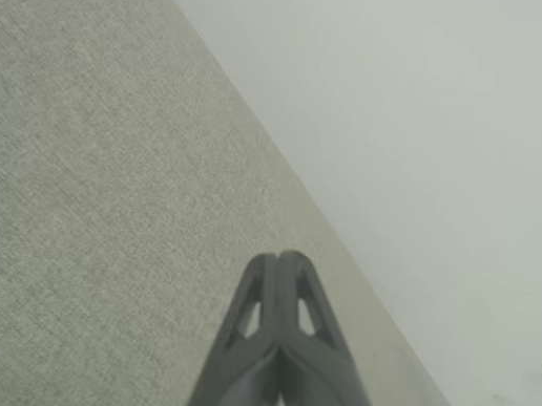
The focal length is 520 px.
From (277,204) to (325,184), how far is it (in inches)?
13.02

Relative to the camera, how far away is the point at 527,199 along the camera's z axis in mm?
674

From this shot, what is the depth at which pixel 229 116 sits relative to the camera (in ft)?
1.285

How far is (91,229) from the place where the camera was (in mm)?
229

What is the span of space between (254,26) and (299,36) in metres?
0.054

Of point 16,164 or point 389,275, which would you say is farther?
point 389,275

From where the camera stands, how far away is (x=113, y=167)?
25.7 centimetres

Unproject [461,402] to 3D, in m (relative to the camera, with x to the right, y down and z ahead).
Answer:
(0.350, 0.366, 0.903)

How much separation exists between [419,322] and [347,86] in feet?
1.355

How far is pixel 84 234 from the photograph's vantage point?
0.224 meters

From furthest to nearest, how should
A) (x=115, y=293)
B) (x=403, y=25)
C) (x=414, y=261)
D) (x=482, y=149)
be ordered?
1. (x=414, y=261)
2. (x=482, y=149)
3. (x=403, y=25)
4. (x=115, y=293)

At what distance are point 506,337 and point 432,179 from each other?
1.070ft

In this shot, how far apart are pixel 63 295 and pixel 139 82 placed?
0.486ft

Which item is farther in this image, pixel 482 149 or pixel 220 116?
pixel 482 149

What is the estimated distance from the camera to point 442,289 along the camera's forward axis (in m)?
0.778

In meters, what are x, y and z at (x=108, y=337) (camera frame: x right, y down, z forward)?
(-0.066, 0.055, 0.212)

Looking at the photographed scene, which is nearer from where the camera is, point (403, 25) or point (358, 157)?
point (403, 25)

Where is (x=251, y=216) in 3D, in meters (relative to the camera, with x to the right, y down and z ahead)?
(-0.012, 0.009, 0.350)

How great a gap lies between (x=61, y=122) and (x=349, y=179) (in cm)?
50.7

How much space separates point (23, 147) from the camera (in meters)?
0.218

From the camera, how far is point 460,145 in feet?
2.136

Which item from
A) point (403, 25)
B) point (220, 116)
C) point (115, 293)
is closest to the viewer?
point (115, 293)

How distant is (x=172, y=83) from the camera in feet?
1.119
